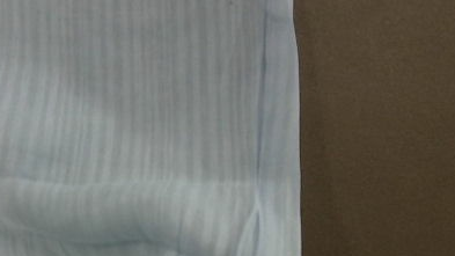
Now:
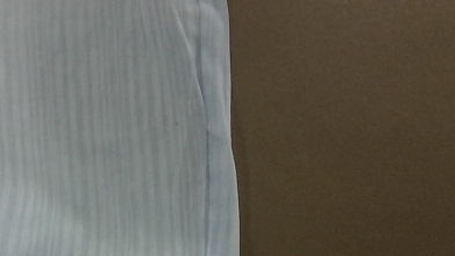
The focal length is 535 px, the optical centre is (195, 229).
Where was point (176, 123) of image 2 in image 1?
[230, 2]
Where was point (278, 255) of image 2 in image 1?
[337, 158]
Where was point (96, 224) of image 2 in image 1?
[131, 114]
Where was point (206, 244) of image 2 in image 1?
[257, 142]
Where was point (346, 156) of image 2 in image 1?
[420, 50]
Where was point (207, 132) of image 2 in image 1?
[266, 13]
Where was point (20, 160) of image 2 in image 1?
[45, 38]
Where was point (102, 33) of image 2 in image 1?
out of view
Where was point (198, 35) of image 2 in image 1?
out of view
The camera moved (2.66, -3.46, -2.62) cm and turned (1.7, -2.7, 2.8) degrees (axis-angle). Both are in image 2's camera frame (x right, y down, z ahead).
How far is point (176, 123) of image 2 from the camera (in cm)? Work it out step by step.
Match in image 1: (230, 2)
Lens distortion: small
With the camera's turn undone = (230, 2) rotated by (-1.7, 2.7, -2.8) degrees = (244, 18)
Disparity in y = 18 - 123 = -105 px
Pixels from centre = 18 - 229 = -211 px
Depth = (focal length × move down - pixels from centre × move ahead) / disparity = (535 × (-3.46) - (-211) × (-2.62)) / (-105) = (-1851.1 - 552.82) / (-105) = -2403.92 / (-105) = 22.9 cm
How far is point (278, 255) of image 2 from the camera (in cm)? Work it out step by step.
Match in image 1: (337, 158)
Lens distortion: small
With the camera's turn undone = (337, 158) rotated by (-1.7, 2.7, -2.8) degrees = (360, 166)
Disparity in y = 166 - 255 = -89 px
Pixels from centre = 166 - 229 = -63 px
Depth = (focal length × move down - pixels from centre × move ahead) / disparity = (535 × (-3.46) - (-63) × (-2.62)) / (-89) = (-1851.1 - 165.06) / (-89) = -2016.16 / (-89) = 22.7 cm
